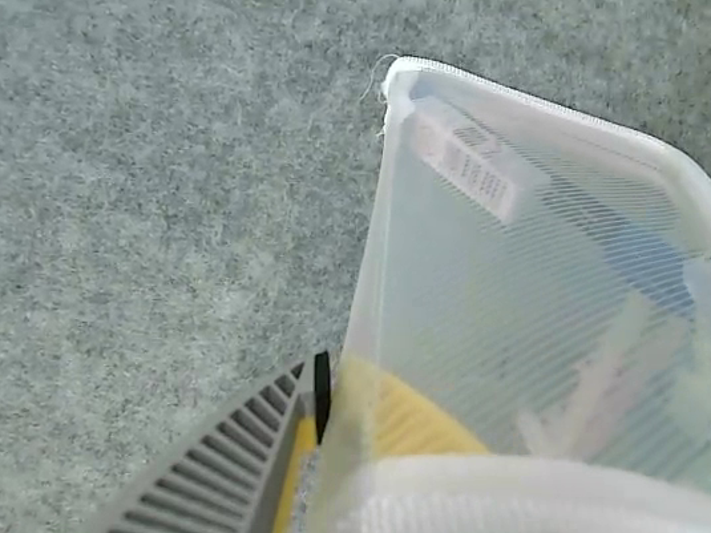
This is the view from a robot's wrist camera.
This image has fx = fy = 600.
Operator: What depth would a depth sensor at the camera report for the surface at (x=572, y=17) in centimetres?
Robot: 20.4 cm.
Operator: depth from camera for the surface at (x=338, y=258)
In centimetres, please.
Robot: 21.0 cm.
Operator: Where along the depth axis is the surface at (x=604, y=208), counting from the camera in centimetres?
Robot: 18.1 cm.
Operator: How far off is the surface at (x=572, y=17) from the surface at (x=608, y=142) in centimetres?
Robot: 5.0 cm.
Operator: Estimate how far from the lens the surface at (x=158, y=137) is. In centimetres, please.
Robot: 20.9 cm.
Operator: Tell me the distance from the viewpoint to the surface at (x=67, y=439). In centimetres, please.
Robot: 19.1 cm.
